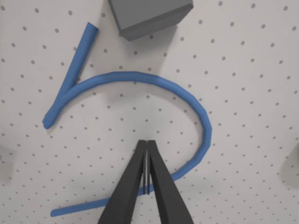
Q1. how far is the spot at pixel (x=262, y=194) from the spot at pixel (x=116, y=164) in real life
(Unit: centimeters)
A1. 15.0 cm

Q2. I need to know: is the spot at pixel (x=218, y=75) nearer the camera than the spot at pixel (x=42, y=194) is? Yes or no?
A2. Yes

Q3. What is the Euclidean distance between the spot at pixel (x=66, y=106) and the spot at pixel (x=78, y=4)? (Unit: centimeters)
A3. 6.7 cm

